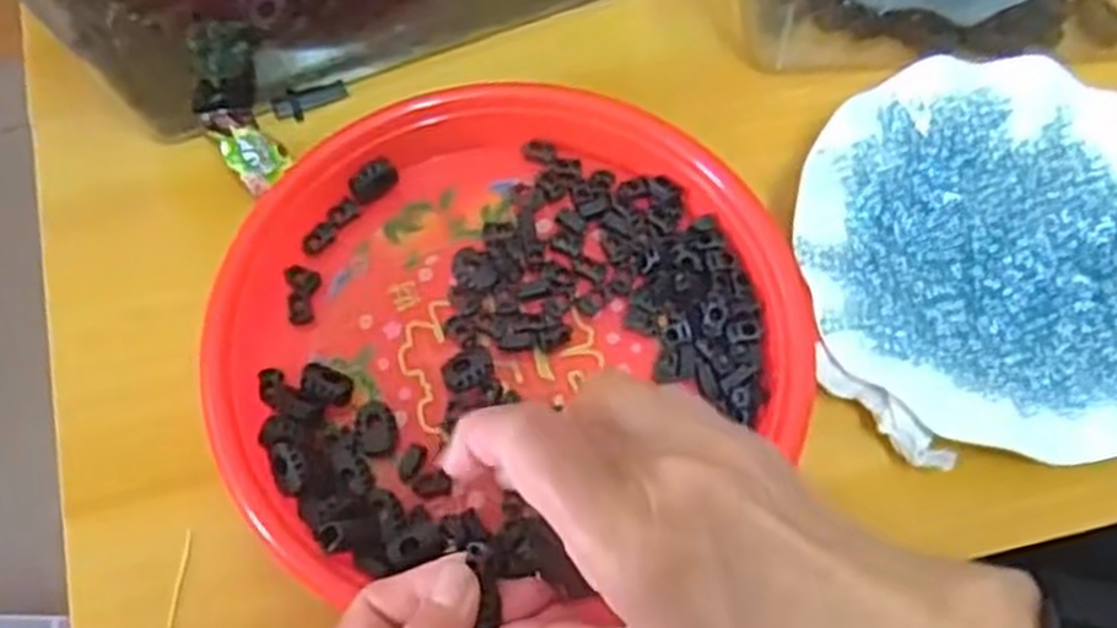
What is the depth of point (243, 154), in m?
0.439
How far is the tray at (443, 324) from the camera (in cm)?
41.1
